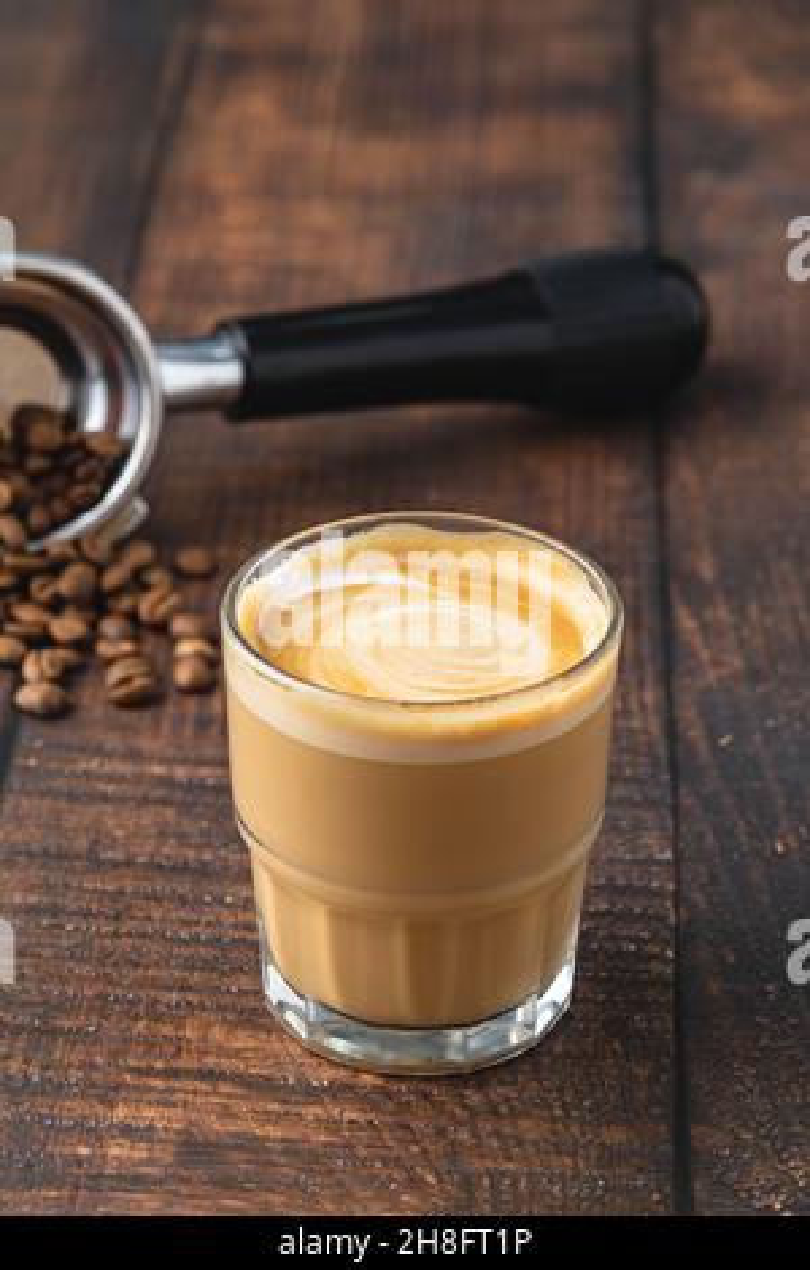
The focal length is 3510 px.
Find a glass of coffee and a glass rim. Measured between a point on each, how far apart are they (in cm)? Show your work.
Glass of coffee: pixel (417, 782), depth ≈ 66.7 cm
Glass rim: pixel (419, 520), depth ≈ 72.7 cm
Gap in the image plane ≈ 5.2 cm
Depth gap = 72.7 - 66.7 = 6.0 cm
Total distance = √(gap in the image plane² + depth gap²) = √(5.2² + 6.0²) = 7.9 cm
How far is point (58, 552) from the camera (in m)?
0.873
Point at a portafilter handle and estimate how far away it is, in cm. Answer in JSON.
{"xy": [460, 347], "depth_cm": 94.0}
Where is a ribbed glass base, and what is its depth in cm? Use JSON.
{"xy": [417, 1038], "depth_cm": 70.4}
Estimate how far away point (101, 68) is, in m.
1.185
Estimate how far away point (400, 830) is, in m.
0.674
